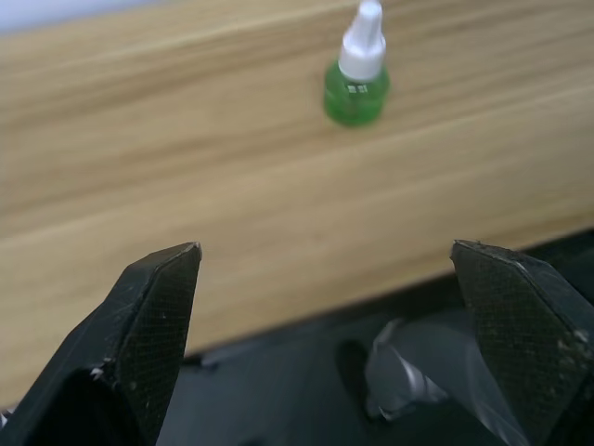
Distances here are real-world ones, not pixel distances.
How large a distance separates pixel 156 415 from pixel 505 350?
7.2 centimetres

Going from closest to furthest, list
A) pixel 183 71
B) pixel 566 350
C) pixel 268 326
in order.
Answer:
pixel 566 350 → pixel 268 326 → pixel 183 71

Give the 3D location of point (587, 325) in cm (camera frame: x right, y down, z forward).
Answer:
(4.9, 1.8, 6.1)

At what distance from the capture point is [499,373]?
80mm

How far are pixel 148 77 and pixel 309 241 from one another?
0.697 feet

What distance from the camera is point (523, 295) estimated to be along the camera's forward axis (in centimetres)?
7.2

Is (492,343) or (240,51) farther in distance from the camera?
(240,51)

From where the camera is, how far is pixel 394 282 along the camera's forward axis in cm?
24.9

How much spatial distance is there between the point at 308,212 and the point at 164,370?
0.203 m

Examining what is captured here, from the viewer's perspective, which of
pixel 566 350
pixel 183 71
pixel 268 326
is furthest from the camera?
pixel 183 71

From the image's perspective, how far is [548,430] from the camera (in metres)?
0.066

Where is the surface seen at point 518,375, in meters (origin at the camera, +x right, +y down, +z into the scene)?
(0.044, 0.031, 0.072)

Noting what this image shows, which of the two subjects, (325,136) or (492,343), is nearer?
(492,343)

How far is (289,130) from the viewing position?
0.296m

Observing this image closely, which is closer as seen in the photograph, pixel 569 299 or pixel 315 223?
pixel 569 299

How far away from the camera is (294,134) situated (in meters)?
0.294

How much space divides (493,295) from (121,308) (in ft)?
0.258

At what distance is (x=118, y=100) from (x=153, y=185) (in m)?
0.097

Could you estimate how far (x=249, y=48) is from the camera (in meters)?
0.339

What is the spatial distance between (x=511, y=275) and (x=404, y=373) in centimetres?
41.9

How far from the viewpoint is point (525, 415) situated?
0.070 metres

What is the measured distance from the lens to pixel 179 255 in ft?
0.294

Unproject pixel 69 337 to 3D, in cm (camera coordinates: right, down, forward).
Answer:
(-4.0, 2.0, 6.4)
